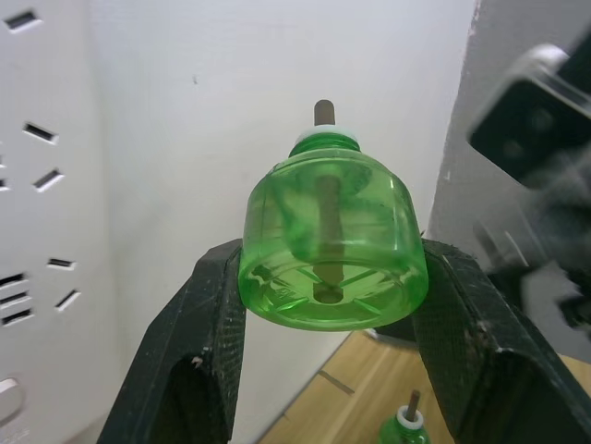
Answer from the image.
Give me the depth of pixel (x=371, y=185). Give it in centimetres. ~8.2 centimeters
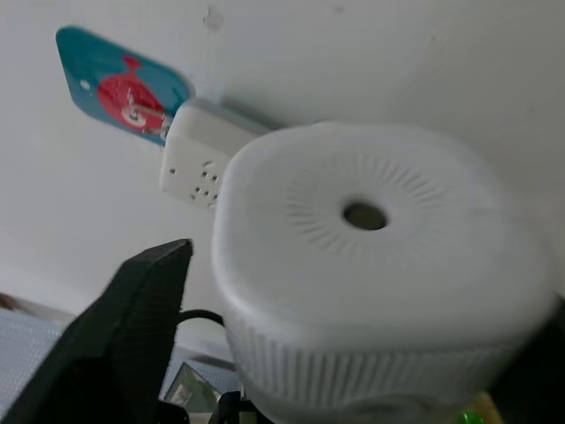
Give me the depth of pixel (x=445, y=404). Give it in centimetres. ~6.8 centimeters
